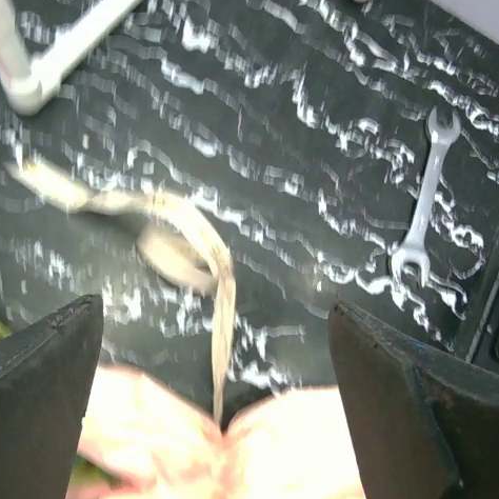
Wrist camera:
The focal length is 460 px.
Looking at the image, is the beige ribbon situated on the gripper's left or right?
left
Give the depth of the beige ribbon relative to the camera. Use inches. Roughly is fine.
18
